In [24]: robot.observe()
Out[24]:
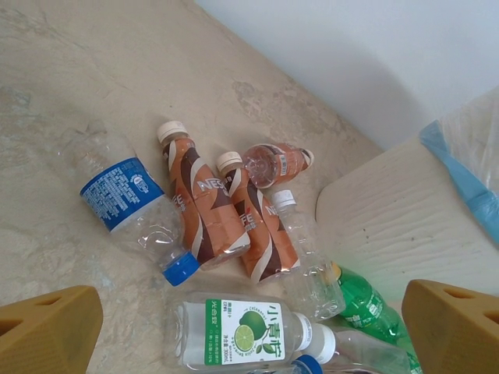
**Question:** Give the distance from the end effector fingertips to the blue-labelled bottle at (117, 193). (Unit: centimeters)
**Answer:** 18 cm.

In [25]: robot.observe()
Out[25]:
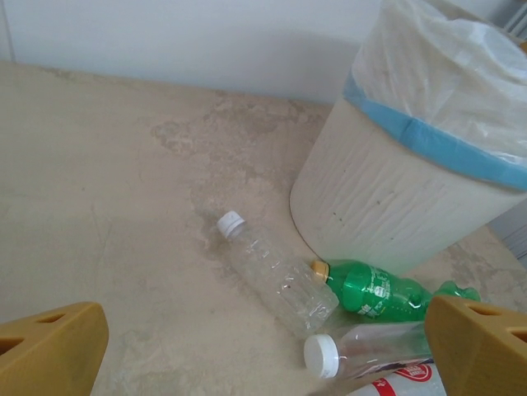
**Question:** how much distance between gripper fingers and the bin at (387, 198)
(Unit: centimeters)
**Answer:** 28 cm.

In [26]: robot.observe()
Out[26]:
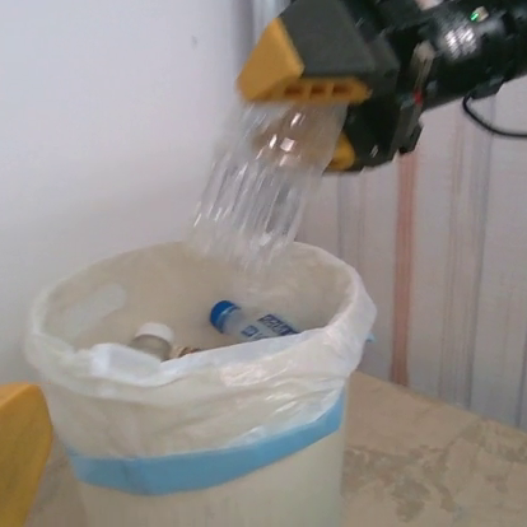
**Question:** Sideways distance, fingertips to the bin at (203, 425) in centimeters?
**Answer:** Left by 5 cm.

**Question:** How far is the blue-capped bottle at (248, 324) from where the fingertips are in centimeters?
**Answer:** 39 cm.

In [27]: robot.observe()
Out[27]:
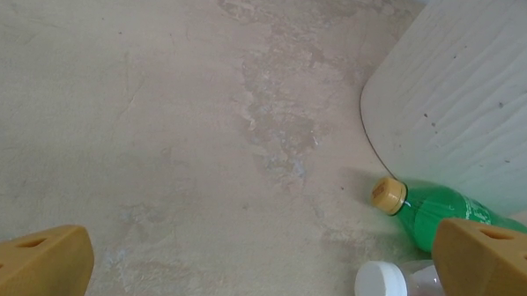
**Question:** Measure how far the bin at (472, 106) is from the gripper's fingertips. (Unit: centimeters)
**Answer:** 26 cm.

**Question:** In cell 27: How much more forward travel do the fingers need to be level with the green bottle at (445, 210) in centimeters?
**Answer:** 16 cm.

